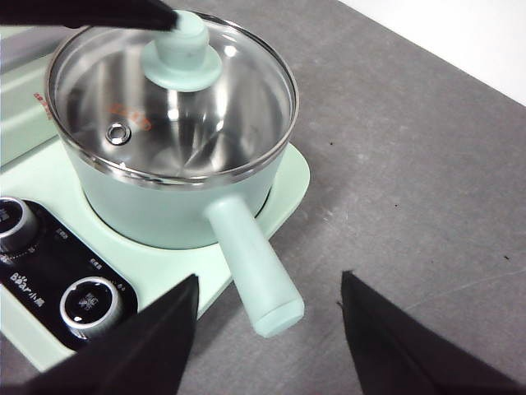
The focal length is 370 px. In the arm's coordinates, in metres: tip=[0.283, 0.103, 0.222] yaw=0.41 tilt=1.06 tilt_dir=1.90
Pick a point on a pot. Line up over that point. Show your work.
Pot: pixel (170, 181)
Spot straight below the gripper: below the image
Gap right in the image ≈ -0.049 m
Gap up in the image ≈ 0.079 m
Image right, in the arm's axes = (cos(yaw), sin(yaw)) = (cos(0.41), sin(0.41)) = (0.917, 0.399)
Image up, in the arm's axes = (-sin(yaw), cos(yaw)) = (-0.399, 0.917)
Move = gap right * image right + gap up * image up = -0.049 * (0.917, 0.399) + 0.079 * (-0.399, 0.917) = (-0.076, 0.053) m
Goal = tip + move = (0.283, 0.103) + (-0.076, 0.053) = (0.207, 0.156) m
Length of the move = sqrt((-0.076)^2 + 0.053^2) = 0.093 m
Lined up before moving (within 0.02 m)? 0.093 >= 0.02, so no
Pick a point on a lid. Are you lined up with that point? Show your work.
Lid: pixel (203, 136)
Spot straight below the gripper: below the image
Gap right in the image ≈ -0.036 m
Gap up in the image ≈ 0.129 m
Image right, in the arm's axes = (cos(yaw), sin(yaw)) = (cos(0.41), sin(0.41)) = (0.917, 0.399)
Image up, in the arm's axes = (-sin(yaw), cos(yaw)) = (-0.399, 0.917)
Move = gap right * image right + gap up * image up = -0.036 * (0.917, 0.399) + 0.129 * (-0.399, 0.917) = (-0.084, 0.104) m
Goal = tip + move = (0.283, 0.103) + (-0.084, 0.104) = (0.199, 0.207) m
Length of the move = sqrt((-0.084)^2 + 0.104^2) = 0.134 m
Lined up (within 0.02 m)? 0.134 >= 0.02, so no
